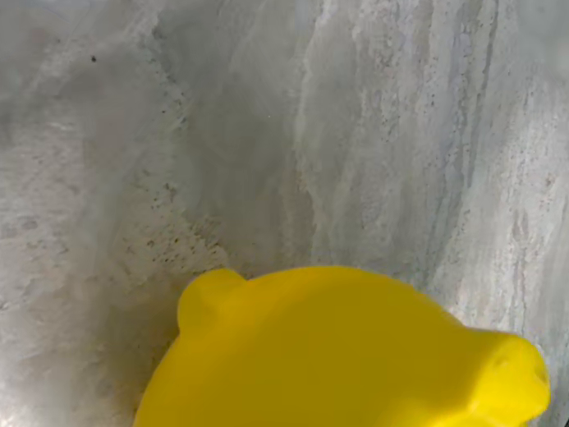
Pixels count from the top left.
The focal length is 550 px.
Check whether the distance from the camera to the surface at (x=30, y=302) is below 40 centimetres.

Yes

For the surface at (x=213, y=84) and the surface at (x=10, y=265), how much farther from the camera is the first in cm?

Roughly 2.8 centimetres

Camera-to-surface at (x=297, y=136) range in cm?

Roughly 19.7 centimetres

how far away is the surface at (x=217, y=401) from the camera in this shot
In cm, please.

Roughly 12.6 centimetres

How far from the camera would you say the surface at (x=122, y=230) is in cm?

Roughly 15.9 centimetres

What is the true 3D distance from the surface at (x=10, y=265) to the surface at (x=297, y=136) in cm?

Roughly 10.0 centimetres

